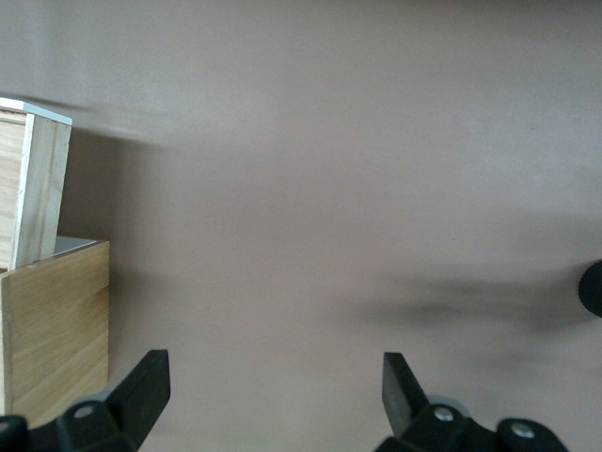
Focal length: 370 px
Q1. Is the drawer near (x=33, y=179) positioned less than 0.2 m from the arm's fingertips? Answer yes or no.
A1. no

